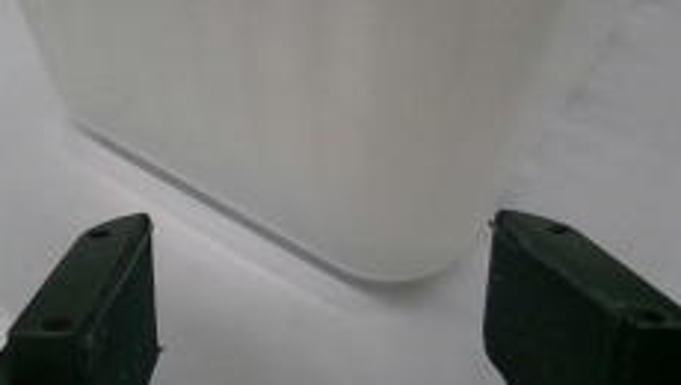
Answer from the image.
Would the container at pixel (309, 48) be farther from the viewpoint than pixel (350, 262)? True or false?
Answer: false
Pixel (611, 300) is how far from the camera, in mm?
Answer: 76 mm
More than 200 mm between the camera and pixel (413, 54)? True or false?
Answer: false
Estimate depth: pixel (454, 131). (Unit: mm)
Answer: 119 mm
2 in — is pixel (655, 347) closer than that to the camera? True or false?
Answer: false
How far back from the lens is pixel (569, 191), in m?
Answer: 0.197 m
